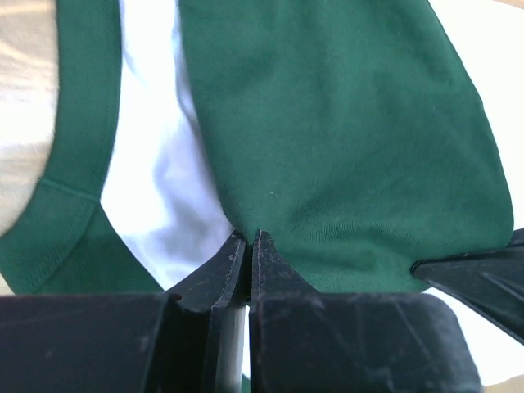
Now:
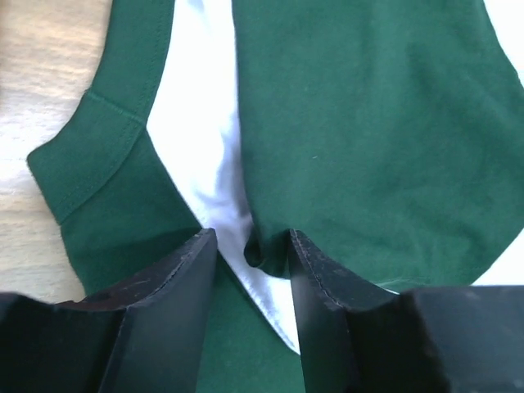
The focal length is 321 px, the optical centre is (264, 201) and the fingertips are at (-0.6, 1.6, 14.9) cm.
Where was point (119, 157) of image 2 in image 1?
[75, 235]
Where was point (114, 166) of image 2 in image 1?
[71, 244]
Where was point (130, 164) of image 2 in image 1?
[87, 239]
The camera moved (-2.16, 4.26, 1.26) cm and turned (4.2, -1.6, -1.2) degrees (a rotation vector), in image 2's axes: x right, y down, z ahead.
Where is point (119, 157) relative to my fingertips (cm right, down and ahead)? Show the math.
In image 1: (75, 235)
Lens distortion: small
Corrected for the turn = (75, 235) rotated by (-4.2, 1.6, 1.2) degrees = (84, 254)
Parallax in y = 254 - 157 = 97 px
Pixels from centre = 254 - 201 = 53 px
Depth = (focal length * move down - pixels from centre * move ahead) / parallax = (321 * 4.26 - 53 * 1.26) / 97 = (1367.46 - 66.78) / 97 = 1300.68 / 97 = 13.4 cm
Right of the camera = (x - centre x) * depth / focal length = (119 - 264) * 13.4 / 321 = -6.1 cm
Down from the camera = (y - centre y) * depth / focal length = (157 - 201) * 13.4 / 321 = -1.8 cm
From the fingertips = (right, down, depth) - fingertips = (-6.1, -1.8, 13.4) - (-0.6, 1.6, 14.9) = (-5.5, -3.4, -1.5) cm
Between the fingers? no
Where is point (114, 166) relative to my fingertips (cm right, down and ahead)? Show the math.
In image 1: (71, 244)
Lens distortion: small
Corrected for the turn = (71, 244) rotated by (-4.2, 1.6, 1.2) degrees = (80, 263)
Parallax in y = 263 - 166 = 97 px
Pixels from centre = 263 - 201 = 62 px
Depth = (focal length * move down - pixels from centre * move ahead) / parallax = (321 * 4.26 - 62 * 1.26) / 97 = (1367.46 - 78.12) / 97 = 1289.34 / 97 = 13.3 cm
Right of the camera = (x - centre x) * depth / focal length = (114 - 264) * 13.3 / 321 = -6.2 cm
Down from the camera = (y - centre y) * depth / focal length = (166 - 201) * 13.3 / 321 = -1.5 cm
From the fingertips = (right, down, depth) - fingertips = (-6.2, -1.5, 13.3) - (-0.6, 1.6, 14.9) = (-5.6, -3.1, -1.6) cm
Between the fingers? no
